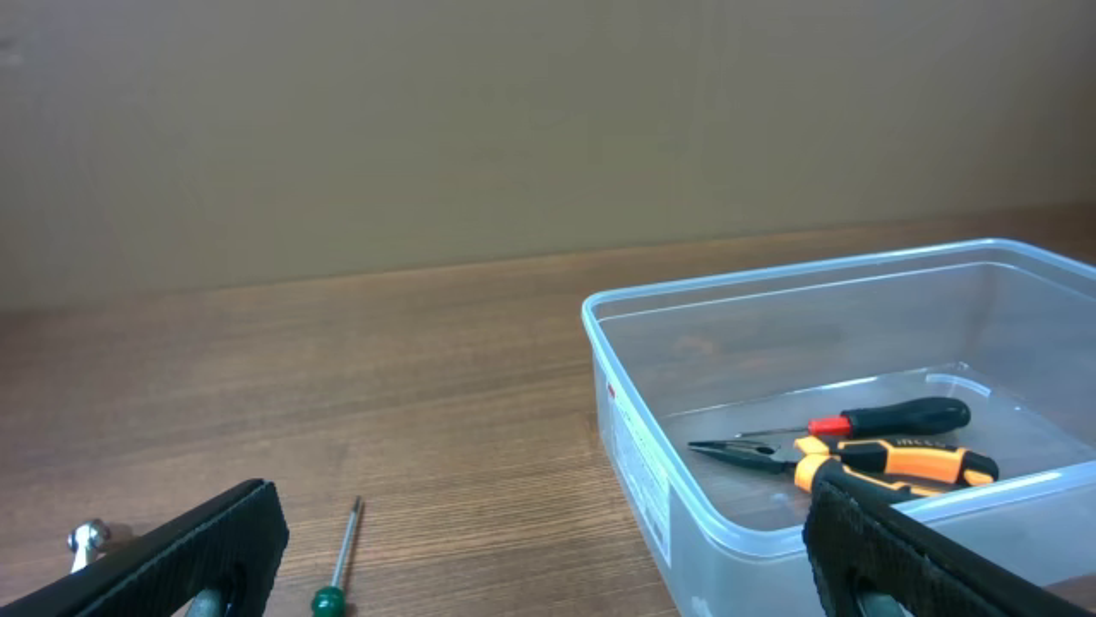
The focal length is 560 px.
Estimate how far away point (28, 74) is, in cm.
47.7
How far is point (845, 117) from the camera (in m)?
0.619
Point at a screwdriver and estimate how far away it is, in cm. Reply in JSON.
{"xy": [922, 417], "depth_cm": 34.0}
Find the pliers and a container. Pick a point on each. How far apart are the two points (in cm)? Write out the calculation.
Pliers: at (819, 456), depth ≈ 31.2 cm
Container: at (737, 352), depth ≈ 36.9 cm
Gap across the image ≈ 6.1 cm
Depth gap = 36.9 - 31.2 = 5.7 cm
Distance = sqrt(gap across the image^2 + depth gap^2) = sqrt(6.1^2 + 5.7^2) = 8.3 cm
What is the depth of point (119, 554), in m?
0.066
